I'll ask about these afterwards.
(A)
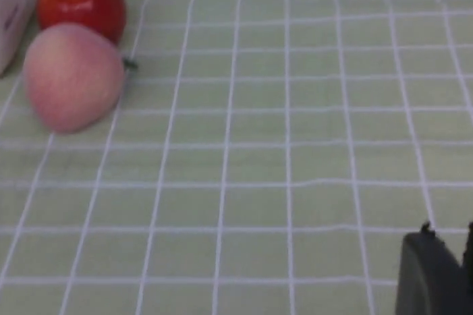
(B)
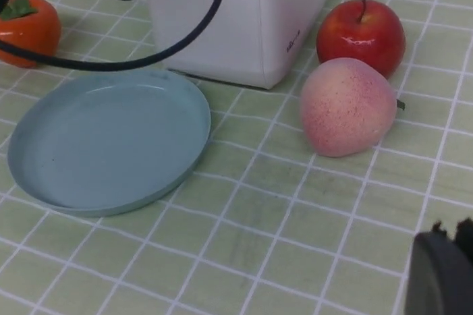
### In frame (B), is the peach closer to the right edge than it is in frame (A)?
yes

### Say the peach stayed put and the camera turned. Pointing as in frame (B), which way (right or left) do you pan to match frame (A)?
right

